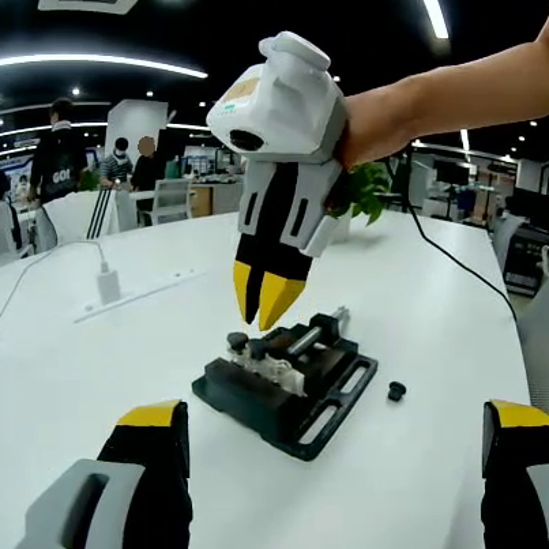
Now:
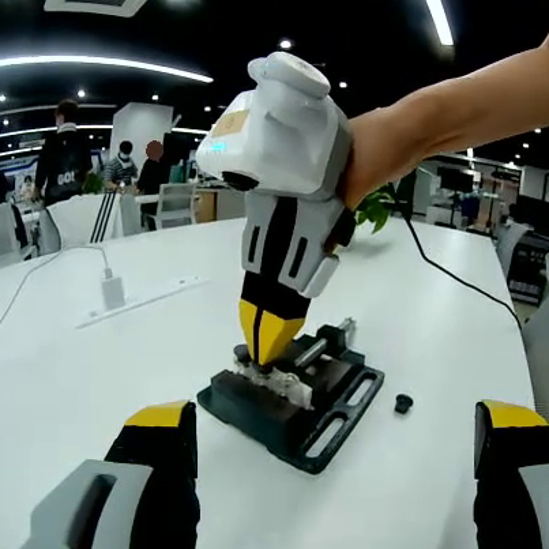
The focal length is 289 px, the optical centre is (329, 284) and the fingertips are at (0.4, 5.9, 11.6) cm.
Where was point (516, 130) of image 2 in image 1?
[510, 118]
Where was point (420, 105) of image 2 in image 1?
[414, 87]
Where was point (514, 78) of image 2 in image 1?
[507, 68]
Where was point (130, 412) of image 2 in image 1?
[122, 412]
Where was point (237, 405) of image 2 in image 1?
[231, 392]
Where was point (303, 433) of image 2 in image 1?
[296, 420]
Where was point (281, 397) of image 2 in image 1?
[273, 383]
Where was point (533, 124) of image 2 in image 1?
[527, 114]
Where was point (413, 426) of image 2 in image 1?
[408, 414]
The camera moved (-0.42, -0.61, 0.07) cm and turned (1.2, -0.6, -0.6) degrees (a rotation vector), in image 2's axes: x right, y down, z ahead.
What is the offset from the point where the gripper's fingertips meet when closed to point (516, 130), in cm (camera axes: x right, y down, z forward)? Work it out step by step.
Match in image 1: (510, 118)
Lens distortion: too large to triangulate
Estimated depth ≈ 16.7 cm
Right of the camera ≈ 14.7 cm
Down from the camera ≈ -12.1 cm
Offset = (right, down, depth) − fingertips = (14.7, -12.1, 16.7) − (0.4, 5.9, 11.6) = (14.3, -18.0, 5.1) cm
Between the fingers? no
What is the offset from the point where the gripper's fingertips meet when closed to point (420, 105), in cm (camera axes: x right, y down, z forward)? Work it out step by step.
Match in image 1: (414, 87)
Lens distortion: too large to triangulate
Estimated depth ≈ 15.9 cm
Right of the camera ≈ 6.0 cm
Down from the camera ≈ -11.9 cm
Offset = (right, down, depth) − fingertips = (6.0, -11.9, 15.9) − (0.4, 5.9, 11.6) = (5.6, -17.8, 4.3) cm
Between the fingers? no
